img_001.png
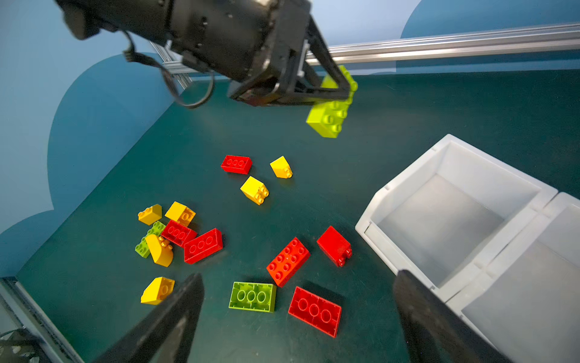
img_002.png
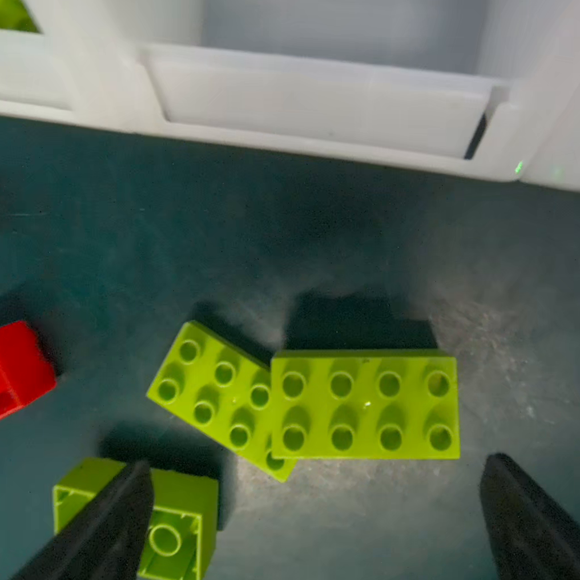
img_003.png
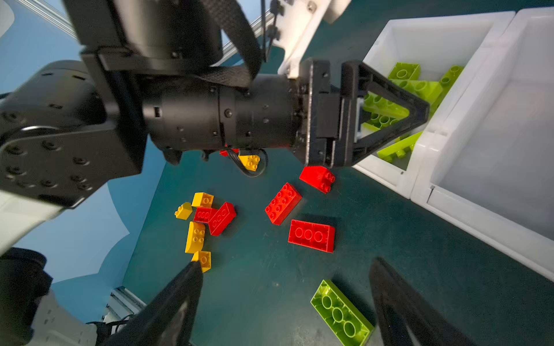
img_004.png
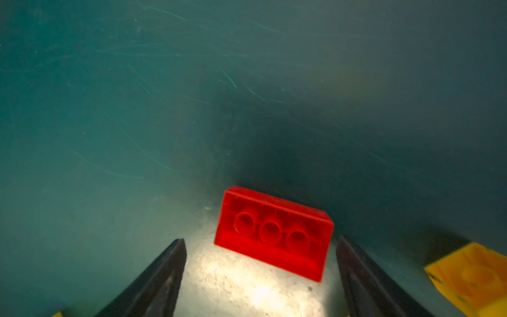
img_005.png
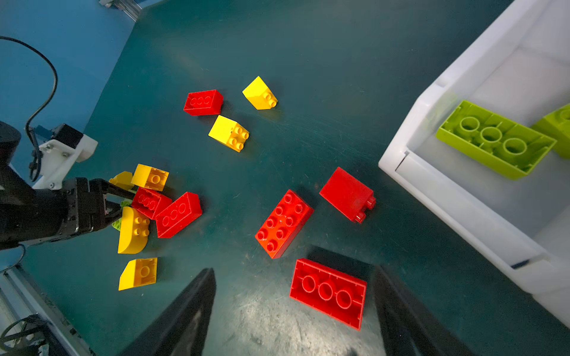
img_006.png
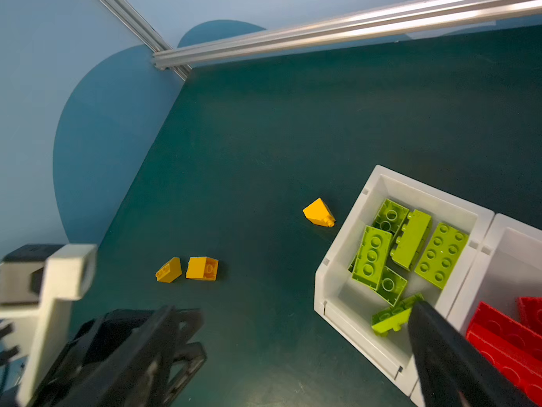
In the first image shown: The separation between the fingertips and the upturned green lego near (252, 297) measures 25.6 centimetres.
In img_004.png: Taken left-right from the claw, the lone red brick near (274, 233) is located 1.3 centimetres right.
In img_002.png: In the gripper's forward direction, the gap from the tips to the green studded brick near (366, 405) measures 3.2 centimetres.
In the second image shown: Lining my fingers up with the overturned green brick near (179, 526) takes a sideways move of 4.8 centimetres left.
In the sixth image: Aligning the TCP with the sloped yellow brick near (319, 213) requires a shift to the right.
